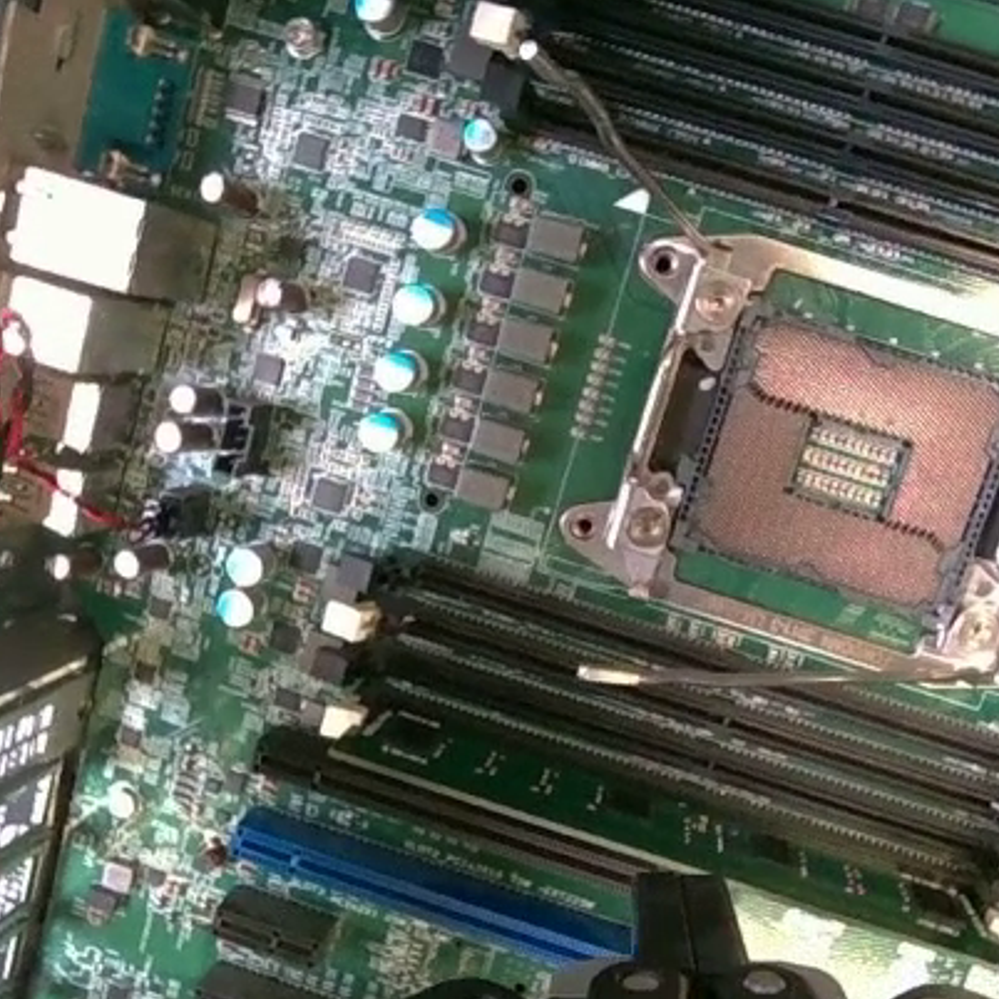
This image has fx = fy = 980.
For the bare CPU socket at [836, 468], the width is 5.8 cm.
